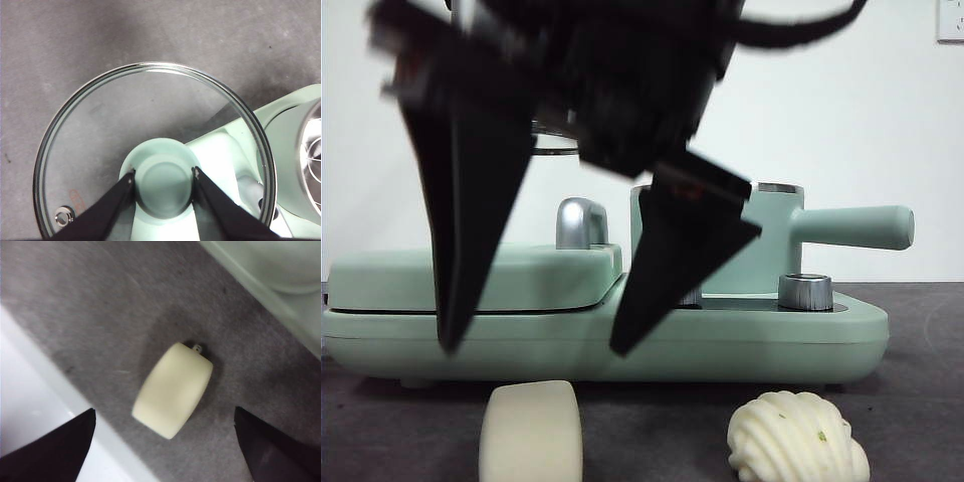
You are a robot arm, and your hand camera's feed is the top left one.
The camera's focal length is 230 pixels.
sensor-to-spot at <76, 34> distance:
0.374 m
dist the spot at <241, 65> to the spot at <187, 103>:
0.114 m
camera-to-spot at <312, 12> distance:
0.409 m
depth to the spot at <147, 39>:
0.383 m
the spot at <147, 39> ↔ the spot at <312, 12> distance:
0.302 m
